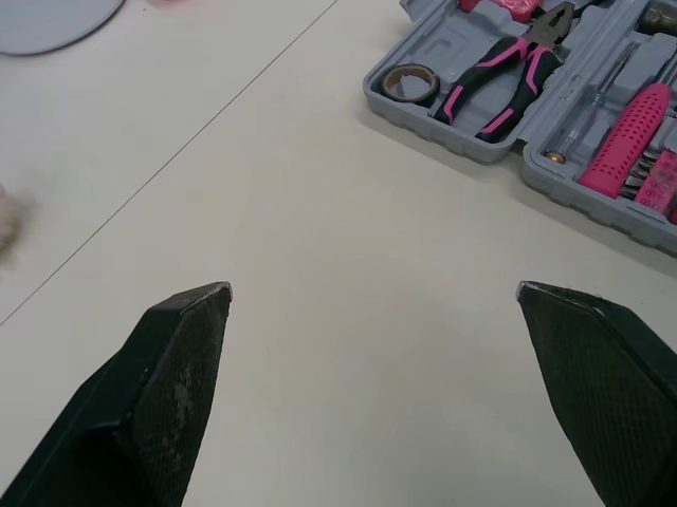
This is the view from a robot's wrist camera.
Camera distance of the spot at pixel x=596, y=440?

Estimated at 7.2 centimetres.

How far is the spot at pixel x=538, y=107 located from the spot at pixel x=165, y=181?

Just about 27.5 centimetres.

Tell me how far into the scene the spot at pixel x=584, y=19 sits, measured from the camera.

The spot at pixel x=584, y=19 sits about 30.6 centimetres away.

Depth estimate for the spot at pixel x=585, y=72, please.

28.0 centimetres from the camera.

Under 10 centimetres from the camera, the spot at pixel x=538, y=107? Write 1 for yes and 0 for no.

0

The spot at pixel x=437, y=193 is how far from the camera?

I'd estimate 27.8 centimetres.

